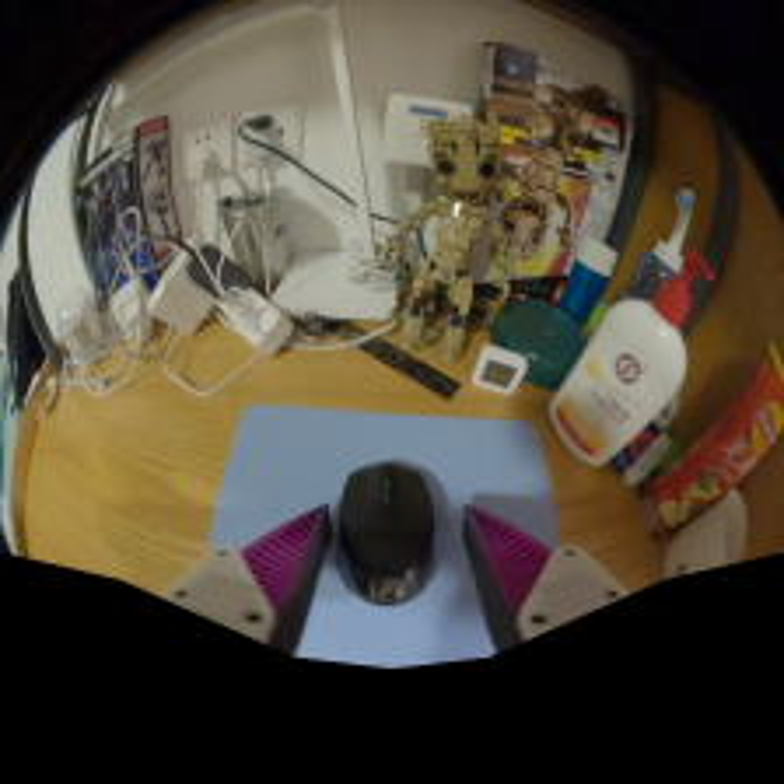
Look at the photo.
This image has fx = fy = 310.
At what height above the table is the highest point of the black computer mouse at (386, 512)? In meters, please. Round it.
0.04 m
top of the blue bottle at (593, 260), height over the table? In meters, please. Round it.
0.13 m
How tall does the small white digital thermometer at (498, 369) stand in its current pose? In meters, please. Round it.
0.04 m
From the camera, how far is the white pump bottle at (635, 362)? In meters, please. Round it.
0.16 m
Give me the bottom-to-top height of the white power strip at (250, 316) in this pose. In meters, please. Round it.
0.04 m
